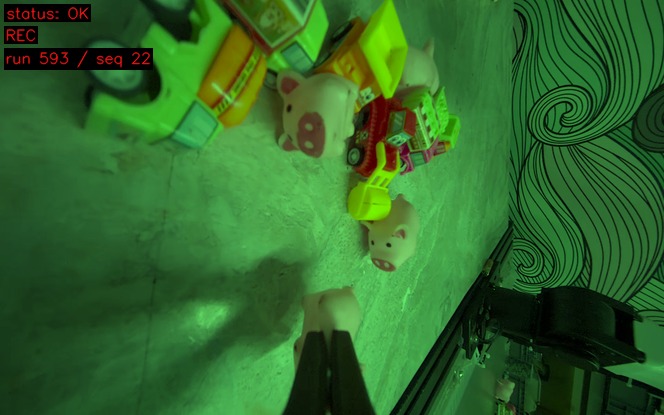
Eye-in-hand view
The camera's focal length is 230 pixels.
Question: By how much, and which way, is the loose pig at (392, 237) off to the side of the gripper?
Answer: 4.0 cm right

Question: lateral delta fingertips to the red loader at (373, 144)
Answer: 2.7 cm right

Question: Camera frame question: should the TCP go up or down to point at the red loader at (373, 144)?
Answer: Up

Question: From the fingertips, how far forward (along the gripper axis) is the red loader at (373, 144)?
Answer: About 7.6 cm

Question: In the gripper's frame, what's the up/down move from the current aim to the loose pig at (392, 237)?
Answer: 1.0 cm up

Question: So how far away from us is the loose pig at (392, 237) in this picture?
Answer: About 14.4 cm

